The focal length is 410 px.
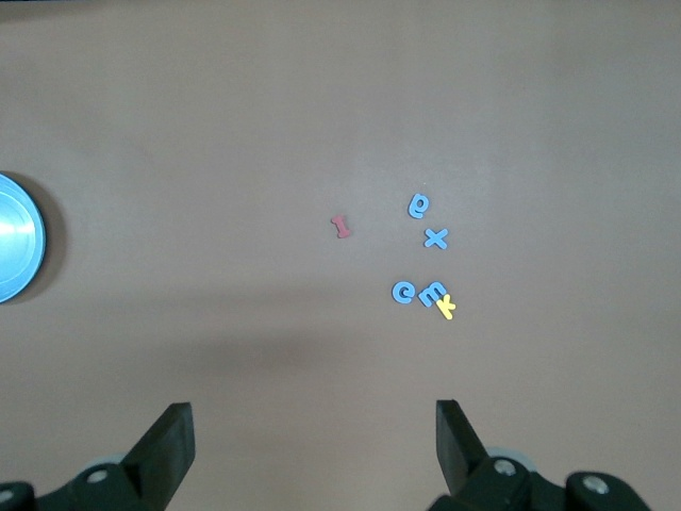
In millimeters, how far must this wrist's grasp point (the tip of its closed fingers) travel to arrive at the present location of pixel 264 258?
452

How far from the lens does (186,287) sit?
0.60m

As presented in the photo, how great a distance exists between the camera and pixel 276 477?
0.62 m

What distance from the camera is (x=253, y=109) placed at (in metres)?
0.59

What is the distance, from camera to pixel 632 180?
581 mm

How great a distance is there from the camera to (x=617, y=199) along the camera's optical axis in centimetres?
58.3

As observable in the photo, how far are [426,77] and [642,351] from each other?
1.658 feet

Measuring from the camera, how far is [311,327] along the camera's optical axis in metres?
0.60

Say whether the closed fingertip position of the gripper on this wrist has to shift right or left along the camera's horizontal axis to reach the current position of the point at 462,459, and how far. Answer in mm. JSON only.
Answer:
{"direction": "right", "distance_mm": 44}

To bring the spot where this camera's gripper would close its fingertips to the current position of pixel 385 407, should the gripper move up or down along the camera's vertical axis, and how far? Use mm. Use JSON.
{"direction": "down", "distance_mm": 162}

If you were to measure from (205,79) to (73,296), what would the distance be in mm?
376

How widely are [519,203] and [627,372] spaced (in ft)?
0.96

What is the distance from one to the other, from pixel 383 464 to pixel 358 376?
0.460 ft

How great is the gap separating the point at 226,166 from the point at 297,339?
271 millimetres

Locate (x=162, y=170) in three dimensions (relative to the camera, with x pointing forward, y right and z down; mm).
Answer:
(597, -263, -126)

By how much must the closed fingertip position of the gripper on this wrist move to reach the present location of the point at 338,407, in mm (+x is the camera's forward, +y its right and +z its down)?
(445, 5, 162)

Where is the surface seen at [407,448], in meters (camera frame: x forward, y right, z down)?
(0.610, 0.095, 0.285)

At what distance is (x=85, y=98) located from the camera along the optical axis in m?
0.59

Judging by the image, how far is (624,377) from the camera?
1.956 feet

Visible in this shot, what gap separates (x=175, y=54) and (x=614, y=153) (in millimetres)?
644

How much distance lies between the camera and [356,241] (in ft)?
1.96

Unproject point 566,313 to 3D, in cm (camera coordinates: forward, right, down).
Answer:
(59.3, 32.4, 8.2)
